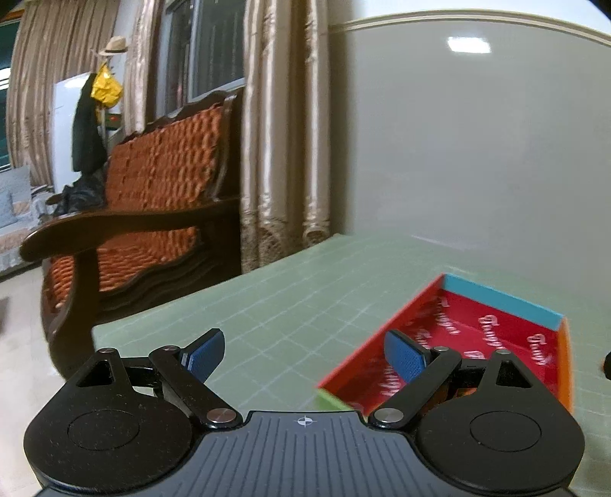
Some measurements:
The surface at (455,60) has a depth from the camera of 16.0 inches.
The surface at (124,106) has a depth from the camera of 56.6 inches.
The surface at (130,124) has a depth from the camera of 56.2 inches.
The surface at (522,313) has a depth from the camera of 9.8 inches.
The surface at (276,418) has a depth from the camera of 2.4 inches.
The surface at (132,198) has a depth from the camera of 44.7 inches.
